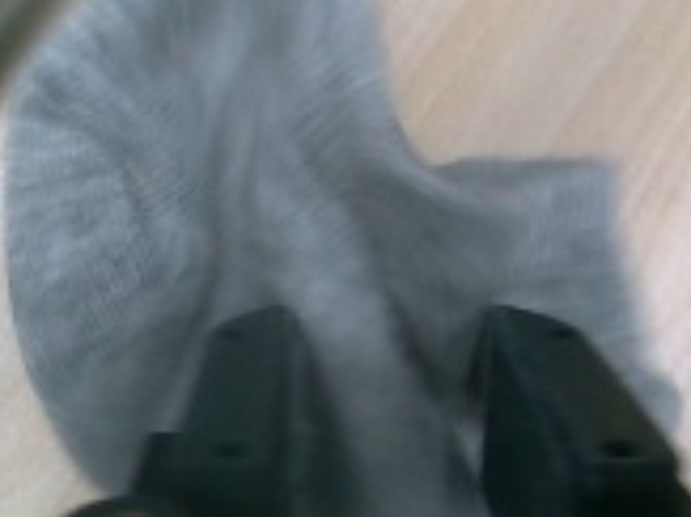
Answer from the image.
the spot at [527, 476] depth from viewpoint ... 8.9 cm
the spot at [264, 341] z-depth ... 10.9 cm
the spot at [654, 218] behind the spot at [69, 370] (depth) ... 4.3 cm
